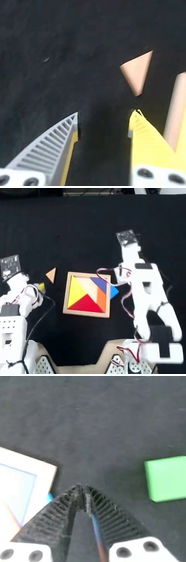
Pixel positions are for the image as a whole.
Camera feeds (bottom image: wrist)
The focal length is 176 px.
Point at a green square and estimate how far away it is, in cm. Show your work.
Position in the image: (169, 478)
Endpoints: (167, 458), (173, 500)
Size in the image = √((173 − 167)² + (500 − 458)²) = 42 px
True size ≈ 3.7 cm
Depth = focal length × true size ÷ size in the image = 176 × 3.7 ÷ 42 = 15.5 cm
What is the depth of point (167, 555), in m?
0.072
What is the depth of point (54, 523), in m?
0.089
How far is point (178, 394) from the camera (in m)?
0.155
